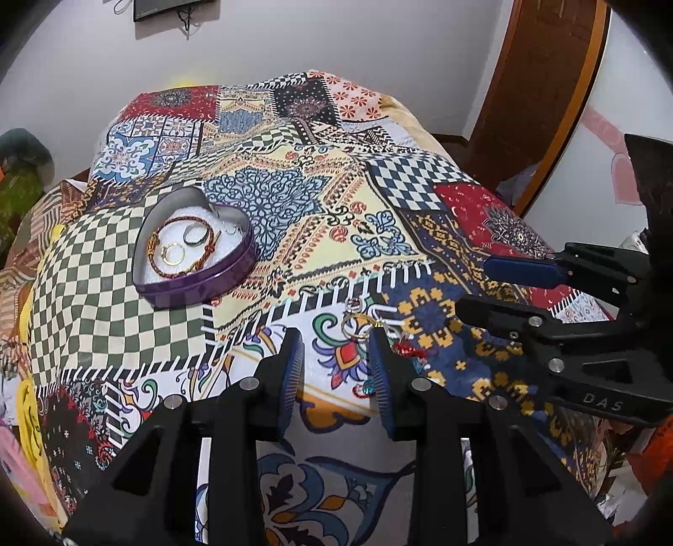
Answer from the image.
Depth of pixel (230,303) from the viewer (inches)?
6.8

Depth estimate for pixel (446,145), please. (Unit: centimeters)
180.4

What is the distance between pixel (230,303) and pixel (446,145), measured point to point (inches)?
85.3

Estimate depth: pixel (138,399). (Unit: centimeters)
11.5

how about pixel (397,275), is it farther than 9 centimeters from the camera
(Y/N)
Y

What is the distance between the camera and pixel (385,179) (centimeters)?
25.4

